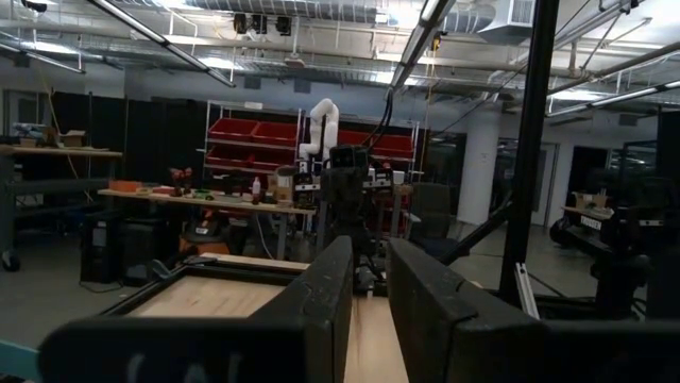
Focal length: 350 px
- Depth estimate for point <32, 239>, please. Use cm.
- Seen from the camera, point <32, 239> lies at a depth of 341.9 cm.
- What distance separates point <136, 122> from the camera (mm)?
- From the lens, point <136, 122> is about 3868 mm away.
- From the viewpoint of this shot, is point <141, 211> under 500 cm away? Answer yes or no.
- yes
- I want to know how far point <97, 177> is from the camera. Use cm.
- Point <97, 177> lies at roughly 367.3 cm from the camera.
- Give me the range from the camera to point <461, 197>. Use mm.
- From the viewpoint of this photo, point <461, 197> is 4653 mm away.
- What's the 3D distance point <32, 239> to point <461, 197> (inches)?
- A string stretched from point <32, 239> to point <461, 197> would measure 193.1 in.
